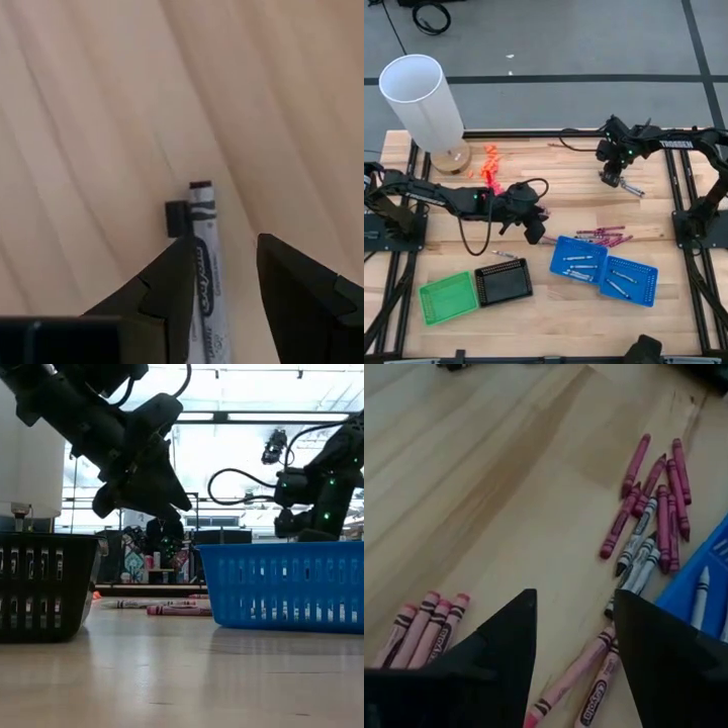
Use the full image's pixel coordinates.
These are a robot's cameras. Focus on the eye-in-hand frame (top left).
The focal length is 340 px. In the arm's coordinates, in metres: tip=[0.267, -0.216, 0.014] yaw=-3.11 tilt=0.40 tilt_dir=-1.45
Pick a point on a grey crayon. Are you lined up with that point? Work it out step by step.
Grey crayon: pixel (205, 257)
Spot straight below the gripper: (225, 238)
Offset right in the image ≈ -0.007 m
Offset up in the image ≈ -0.006 m
Image right, in the arm's axes = (cos(yaw), sin(yaw)) = (cos(-3.11), sin(-3.11)) = (-1.000, -0.032)
Image up, in the arm's axes = (-sin(yaw), cos(yaw)) = (0.032, -1.000)
Move = offset right × image right + offset up × image up = -0.007 × (-1.000, -0.032) + (-0.006) × (0.032, -1.000) = (0.007, 0.006) m
New position = tip + move = (0.267, -0.216) + (0.007, 0.006) = (0.274, -0.210) m
Distance to move = √(0.007² + 0.006²) = 0.009 m
Lined up (within 0.02 m)? 0.009 < 0.02, so yes
